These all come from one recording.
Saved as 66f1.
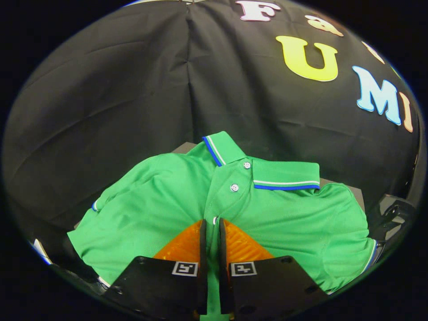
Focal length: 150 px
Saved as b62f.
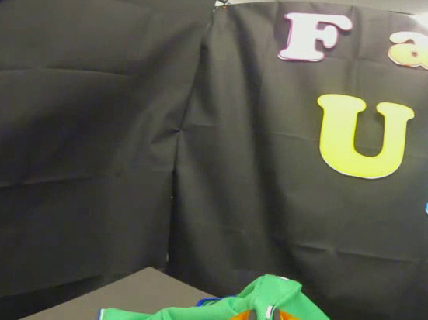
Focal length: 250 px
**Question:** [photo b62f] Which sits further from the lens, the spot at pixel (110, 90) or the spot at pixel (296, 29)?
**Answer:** the spot at pixel (296, 29)

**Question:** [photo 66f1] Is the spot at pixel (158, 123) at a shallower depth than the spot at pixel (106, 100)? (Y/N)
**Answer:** N

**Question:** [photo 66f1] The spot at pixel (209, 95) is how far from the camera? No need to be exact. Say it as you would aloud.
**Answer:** twenty-six inches

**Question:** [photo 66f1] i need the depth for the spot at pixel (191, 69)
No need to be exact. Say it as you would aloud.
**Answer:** twenty-three inches

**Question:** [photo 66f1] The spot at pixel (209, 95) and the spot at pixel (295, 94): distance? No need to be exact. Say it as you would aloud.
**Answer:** seventeen inches

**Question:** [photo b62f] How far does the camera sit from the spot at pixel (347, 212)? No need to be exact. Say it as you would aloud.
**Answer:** twenty-seven inches

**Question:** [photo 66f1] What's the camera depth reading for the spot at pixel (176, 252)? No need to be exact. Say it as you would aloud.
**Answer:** three inches

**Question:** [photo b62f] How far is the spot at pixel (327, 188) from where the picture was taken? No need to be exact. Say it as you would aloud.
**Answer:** twenty-nine inches

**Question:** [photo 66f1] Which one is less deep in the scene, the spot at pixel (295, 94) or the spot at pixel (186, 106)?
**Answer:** the spot at pixel (295, 94)

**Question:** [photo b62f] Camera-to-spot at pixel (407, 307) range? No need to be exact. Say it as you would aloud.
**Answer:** twenty inches

